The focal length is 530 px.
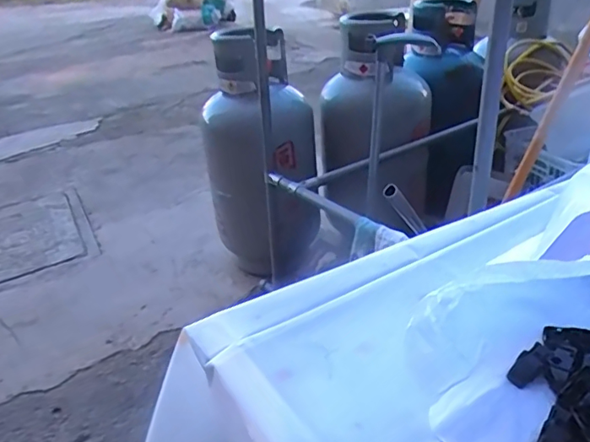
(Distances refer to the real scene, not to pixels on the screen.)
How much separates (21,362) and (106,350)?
0.221 metres

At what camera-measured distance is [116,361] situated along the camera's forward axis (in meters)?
1.305

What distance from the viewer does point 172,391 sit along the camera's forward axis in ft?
1.793

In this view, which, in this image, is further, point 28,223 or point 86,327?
point 28,223

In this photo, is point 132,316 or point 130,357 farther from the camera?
point 132,316

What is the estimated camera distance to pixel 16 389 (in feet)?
4.173

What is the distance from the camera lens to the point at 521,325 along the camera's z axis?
1.521ft

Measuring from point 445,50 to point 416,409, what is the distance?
1332mm

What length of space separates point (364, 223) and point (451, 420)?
618 mm

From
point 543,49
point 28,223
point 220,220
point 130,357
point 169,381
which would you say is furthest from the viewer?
point 28,223

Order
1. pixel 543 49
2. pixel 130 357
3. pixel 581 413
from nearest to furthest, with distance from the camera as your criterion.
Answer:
pixel 581 413 → pixel 130 357 → pixel 543 49

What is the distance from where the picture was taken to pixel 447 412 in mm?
411

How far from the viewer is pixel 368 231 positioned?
0.992 meters

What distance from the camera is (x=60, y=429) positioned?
112.9 cm

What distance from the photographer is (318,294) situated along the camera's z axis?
0.555 meters

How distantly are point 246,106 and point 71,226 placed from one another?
34.54 inches

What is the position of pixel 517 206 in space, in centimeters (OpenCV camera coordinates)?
(28.1, -1.9, 66.4)

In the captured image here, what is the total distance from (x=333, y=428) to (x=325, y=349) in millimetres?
90

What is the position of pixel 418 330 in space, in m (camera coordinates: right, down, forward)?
(0.096, 0.085, 0.409)

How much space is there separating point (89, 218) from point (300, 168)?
86.1 cm

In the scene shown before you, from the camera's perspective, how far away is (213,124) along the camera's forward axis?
4.398ft

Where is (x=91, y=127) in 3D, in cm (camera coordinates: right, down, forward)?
(-102.7, -47.1, 265.9)

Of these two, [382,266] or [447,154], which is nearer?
[382,266]
